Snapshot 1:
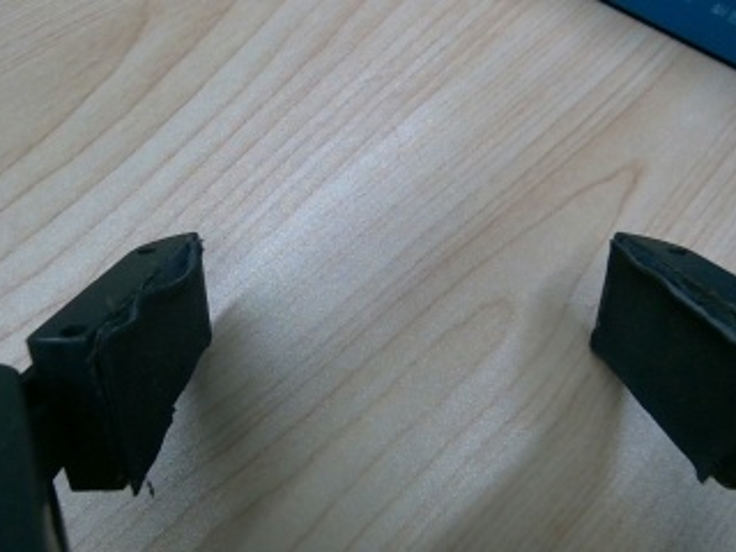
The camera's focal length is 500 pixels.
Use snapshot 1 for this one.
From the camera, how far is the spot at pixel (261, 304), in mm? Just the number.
104
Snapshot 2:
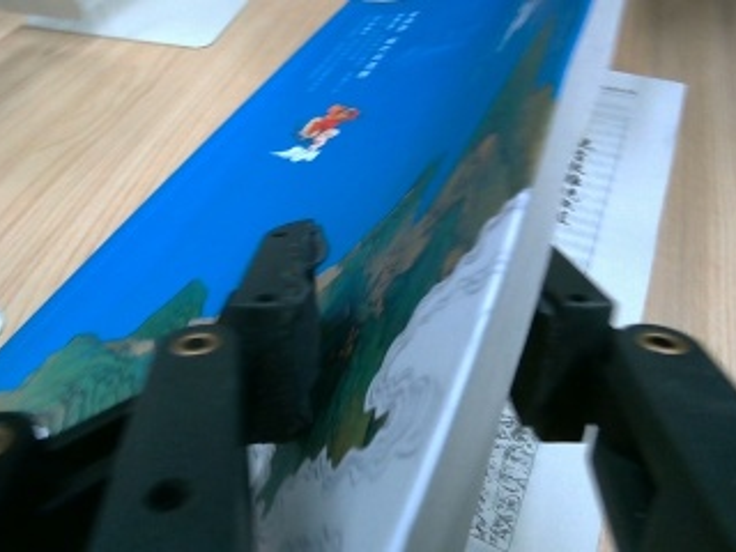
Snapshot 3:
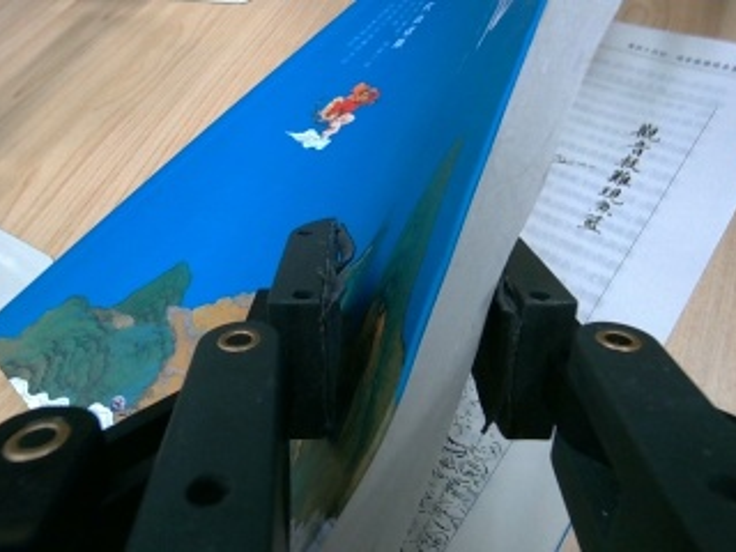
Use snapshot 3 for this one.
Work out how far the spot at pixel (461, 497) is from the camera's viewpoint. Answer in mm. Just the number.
136
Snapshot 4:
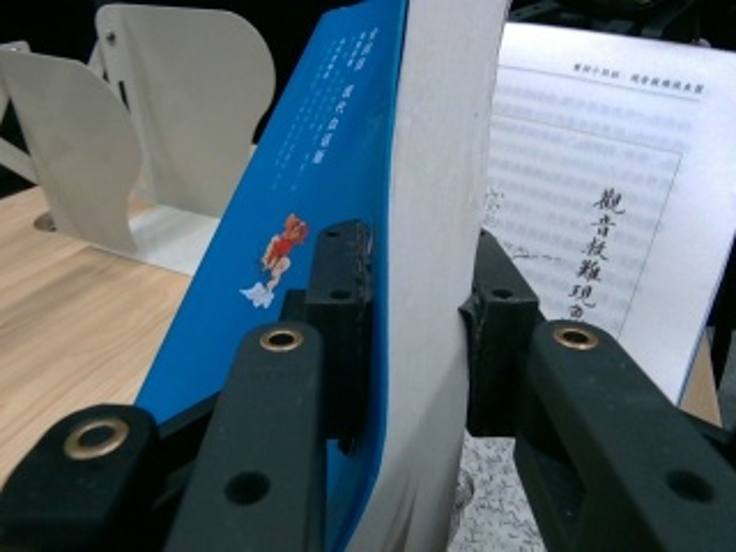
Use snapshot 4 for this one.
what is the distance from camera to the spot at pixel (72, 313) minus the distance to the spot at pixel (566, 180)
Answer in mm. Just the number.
133
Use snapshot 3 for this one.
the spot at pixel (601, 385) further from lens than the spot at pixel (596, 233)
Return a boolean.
False
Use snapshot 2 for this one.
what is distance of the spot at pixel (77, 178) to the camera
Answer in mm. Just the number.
230
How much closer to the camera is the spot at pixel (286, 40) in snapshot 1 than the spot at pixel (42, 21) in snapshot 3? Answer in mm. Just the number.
188
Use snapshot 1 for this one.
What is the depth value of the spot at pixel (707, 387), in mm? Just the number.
68
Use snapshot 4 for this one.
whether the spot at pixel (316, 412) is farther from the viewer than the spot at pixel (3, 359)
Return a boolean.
False
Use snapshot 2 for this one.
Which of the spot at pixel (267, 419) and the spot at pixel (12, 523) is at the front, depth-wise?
spot at pixel (12, 523)
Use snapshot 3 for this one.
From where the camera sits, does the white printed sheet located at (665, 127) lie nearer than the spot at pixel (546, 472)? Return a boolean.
False
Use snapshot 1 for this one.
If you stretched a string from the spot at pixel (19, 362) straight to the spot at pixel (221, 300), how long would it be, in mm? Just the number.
41
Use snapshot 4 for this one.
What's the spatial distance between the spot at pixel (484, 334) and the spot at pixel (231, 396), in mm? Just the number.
42
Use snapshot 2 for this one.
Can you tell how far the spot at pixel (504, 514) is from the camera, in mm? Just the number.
141
